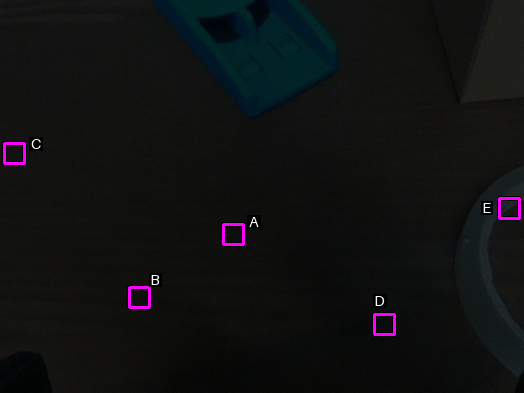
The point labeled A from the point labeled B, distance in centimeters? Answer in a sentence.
The direct distance between the point labeled A and the point labeled B works out to 4.5cm.
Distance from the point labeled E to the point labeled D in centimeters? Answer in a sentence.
Going straight from the point labeled D to the point labeled E covers 7.1cm.
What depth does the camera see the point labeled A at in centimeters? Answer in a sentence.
The point labeled A is at a depth of 20.8cm.
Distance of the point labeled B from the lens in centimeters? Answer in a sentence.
In this image, the depth of the point labeled B is roughly 19.9cm.
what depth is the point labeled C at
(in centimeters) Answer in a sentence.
The camera is separated from the point labeled C by 24.7cm.
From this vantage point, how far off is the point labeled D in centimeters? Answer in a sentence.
The point labeled D appears at a camera distance of 18.1cm.
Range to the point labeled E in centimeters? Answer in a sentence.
In this image, the depth of the point labeled E is roughly 19.7cm.
